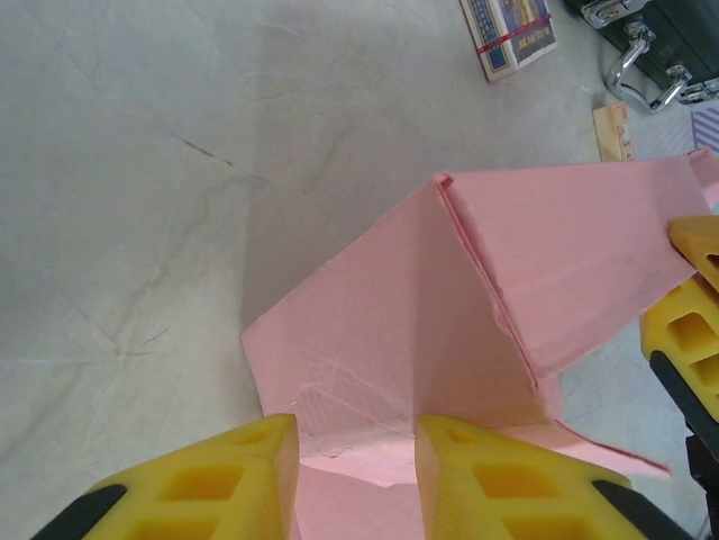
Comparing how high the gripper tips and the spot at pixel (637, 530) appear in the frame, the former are higher.
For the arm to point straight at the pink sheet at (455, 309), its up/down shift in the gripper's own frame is 0.029 m up.
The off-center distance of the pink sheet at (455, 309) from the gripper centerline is 0.019 m right.
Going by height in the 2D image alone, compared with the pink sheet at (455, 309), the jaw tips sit lower.
